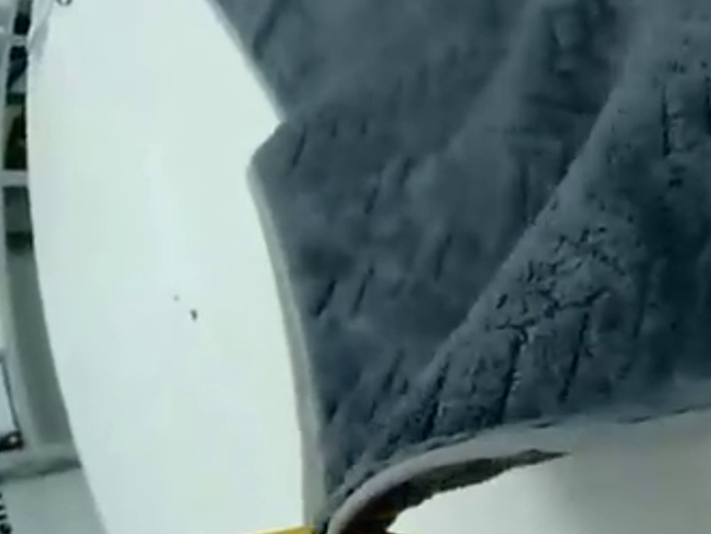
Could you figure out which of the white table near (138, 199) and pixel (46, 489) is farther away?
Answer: pixel (46, 489)
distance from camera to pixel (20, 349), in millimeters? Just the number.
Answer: 2017
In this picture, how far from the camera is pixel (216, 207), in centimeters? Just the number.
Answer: 38.1
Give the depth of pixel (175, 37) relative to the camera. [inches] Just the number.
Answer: 17.4
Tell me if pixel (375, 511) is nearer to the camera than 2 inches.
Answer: no
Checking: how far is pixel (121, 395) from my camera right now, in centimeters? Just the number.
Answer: 53.6
